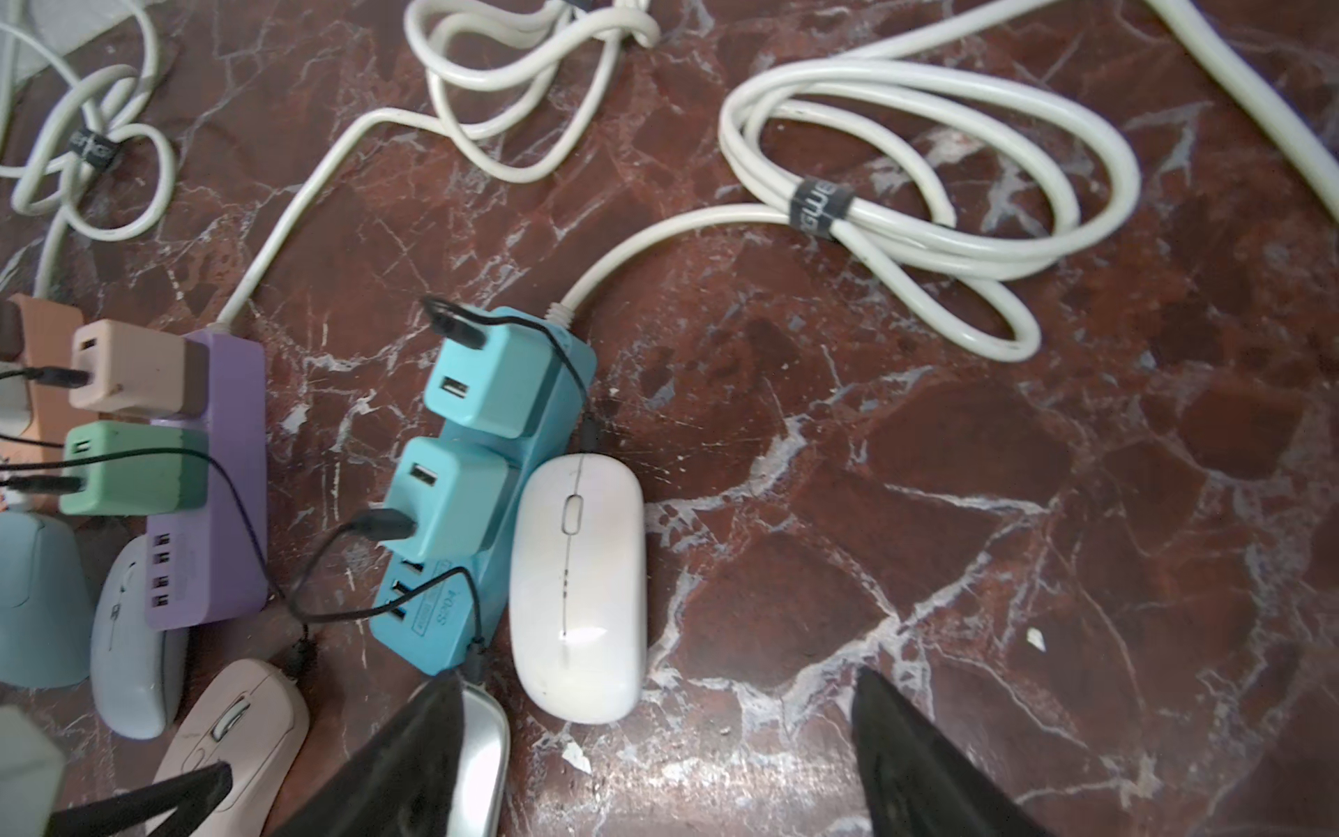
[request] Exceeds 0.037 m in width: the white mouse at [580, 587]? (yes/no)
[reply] yes
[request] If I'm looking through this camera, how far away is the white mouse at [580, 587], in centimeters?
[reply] roughly 19.5 cm
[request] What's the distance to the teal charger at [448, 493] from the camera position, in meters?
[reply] roughly 0.174 m
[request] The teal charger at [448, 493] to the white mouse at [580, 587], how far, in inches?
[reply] roughly 2.5 in
